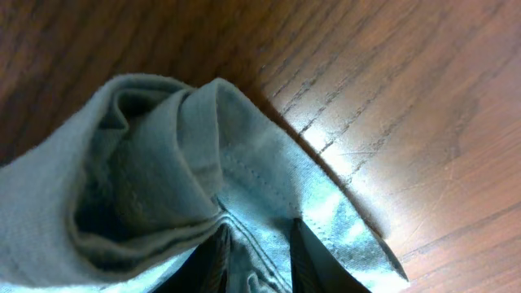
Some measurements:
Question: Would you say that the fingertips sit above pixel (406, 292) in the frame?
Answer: Yes

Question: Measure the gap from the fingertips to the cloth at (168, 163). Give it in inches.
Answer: About 1.7 inches

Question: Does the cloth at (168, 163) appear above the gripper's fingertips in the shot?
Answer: Yes

